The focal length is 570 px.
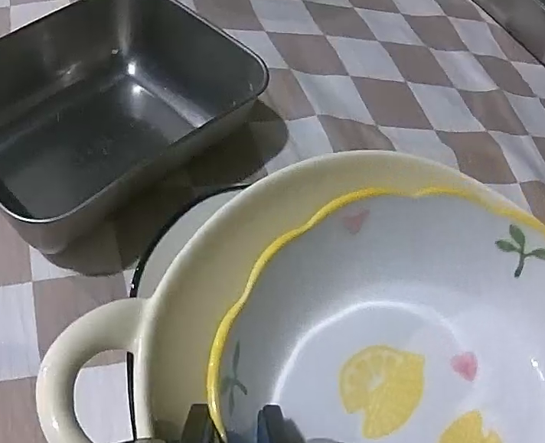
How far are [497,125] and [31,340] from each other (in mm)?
298

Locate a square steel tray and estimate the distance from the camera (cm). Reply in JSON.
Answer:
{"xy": [94, 102], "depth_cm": 28.2}

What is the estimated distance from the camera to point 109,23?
27.9 centimetres

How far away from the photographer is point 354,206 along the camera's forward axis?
0.606ft

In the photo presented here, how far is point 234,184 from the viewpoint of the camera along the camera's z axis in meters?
0.270

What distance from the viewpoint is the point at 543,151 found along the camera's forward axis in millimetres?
345

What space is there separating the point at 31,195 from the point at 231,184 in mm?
93

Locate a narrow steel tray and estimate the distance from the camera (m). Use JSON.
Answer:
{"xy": [533, 9], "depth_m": 0.386}

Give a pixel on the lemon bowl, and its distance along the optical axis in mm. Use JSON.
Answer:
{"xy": [401, 339], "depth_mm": 193}

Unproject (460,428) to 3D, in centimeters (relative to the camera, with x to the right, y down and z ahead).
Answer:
(6.7, 7.0, 18.3)

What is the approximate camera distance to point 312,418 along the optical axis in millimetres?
174

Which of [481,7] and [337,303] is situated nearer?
[337,303]

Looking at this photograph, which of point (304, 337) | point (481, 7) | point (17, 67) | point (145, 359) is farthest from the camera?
point (481, 7)

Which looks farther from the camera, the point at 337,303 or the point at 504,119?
the point at 504,119

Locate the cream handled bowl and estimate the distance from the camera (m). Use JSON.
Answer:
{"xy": [185, 278], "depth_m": 0.164}

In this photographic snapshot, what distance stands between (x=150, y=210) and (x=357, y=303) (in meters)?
0.107

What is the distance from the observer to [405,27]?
1.270 ft

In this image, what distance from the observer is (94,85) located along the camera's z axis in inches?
11.25

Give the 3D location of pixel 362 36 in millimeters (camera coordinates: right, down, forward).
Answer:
(60, -124, 367)

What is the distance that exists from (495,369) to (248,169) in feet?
0.483

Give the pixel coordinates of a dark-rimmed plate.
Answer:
(161,244)

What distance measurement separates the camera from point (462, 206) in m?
0.193
